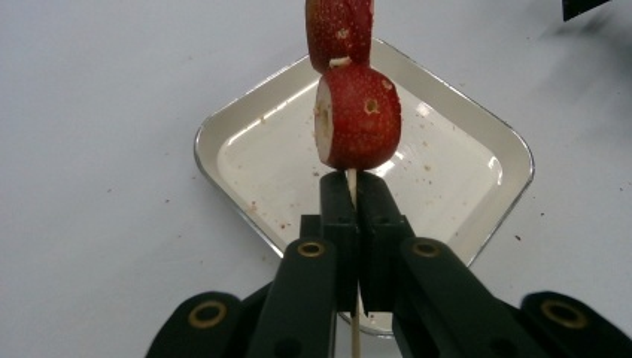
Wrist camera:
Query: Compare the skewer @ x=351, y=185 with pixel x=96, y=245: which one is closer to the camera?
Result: the skewer @ x=351, y=185
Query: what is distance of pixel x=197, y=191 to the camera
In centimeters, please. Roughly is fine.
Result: roughly 18 centimeters
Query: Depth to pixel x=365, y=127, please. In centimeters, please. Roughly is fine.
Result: roughly 9 centimeters
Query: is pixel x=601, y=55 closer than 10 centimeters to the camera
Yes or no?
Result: no
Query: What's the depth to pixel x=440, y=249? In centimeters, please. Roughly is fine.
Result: roughly 7 centimeters
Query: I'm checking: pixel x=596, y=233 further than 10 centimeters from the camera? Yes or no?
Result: yes
